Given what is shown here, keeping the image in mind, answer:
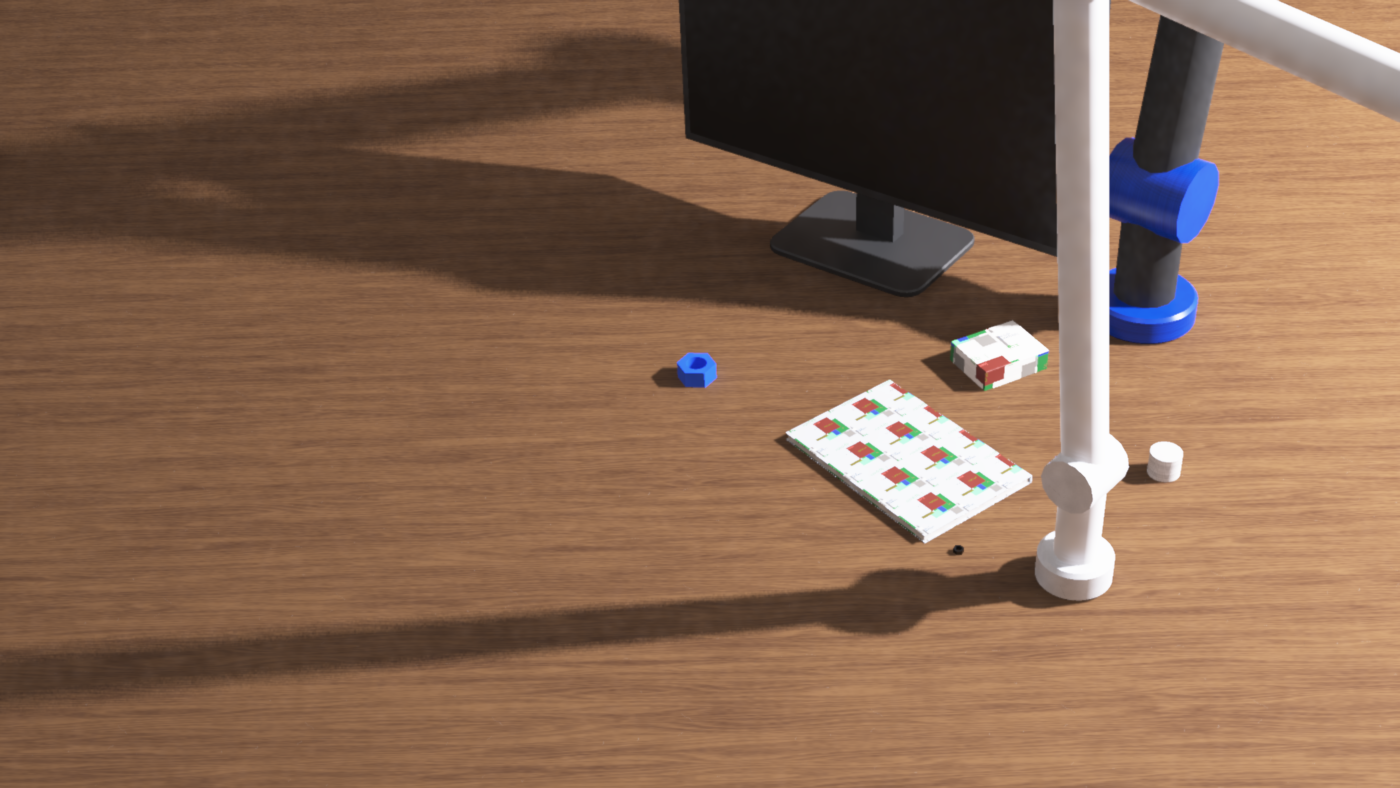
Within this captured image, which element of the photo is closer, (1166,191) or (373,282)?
(1166,191)

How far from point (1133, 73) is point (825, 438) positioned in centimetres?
98.2

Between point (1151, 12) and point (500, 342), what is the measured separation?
125.1 centimetres

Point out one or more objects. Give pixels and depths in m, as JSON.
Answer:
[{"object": "nut", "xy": [696, 370], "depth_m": 2.078}, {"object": "book", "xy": [908, 460], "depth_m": 1.950}]

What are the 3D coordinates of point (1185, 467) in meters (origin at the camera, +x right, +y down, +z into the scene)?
(0.513, 0.078, 1.938)

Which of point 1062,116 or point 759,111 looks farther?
point 759,111

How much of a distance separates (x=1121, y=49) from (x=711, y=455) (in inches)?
44.18

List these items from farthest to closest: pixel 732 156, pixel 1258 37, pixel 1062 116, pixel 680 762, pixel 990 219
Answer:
1. pixel 732 156
2. pixel 990 219
3. pixel 680 762
4. pixel 1062 116
5. pixel 1258 37

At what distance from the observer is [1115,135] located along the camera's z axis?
2517mm

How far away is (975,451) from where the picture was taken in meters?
1.957

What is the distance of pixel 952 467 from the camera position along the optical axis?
1.937 metres

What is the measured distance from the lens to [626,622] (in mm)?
1781

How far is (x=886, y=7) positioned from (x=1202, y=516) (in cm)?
68.5

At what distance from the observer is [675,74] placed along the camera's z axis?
271.6 centimetres

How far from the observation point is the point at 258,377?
213.5 cm

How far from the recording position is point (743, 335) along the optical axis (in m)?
2.166

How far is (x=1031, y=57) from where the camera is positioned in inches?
79.73

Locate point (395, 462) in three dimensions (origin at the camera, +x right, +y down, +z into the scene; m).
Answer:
(-0.332, 0.075, 1.997)
